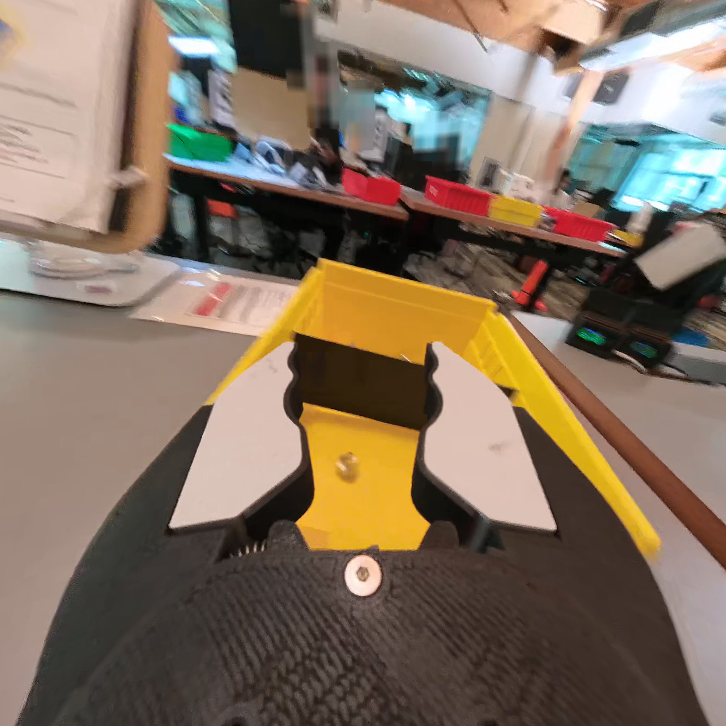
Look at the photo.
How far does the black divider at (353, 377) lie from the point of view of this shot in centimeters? Roughly 27.1 centimetres.
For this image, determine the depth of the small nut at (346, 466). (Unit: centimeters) Its depth is about 24.4 centimetres.
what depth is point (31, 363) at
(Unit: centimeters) Close to 27.4 centimetres.
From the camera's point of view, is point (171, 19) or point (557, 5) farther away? Point (557, 5) sits farther back.
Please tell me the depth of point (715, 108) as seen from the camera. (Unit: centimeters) It's roughly 470.9 centimetres from the lens.
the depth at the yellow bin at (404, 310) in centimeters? Its depth is about 37.2 centimetres.
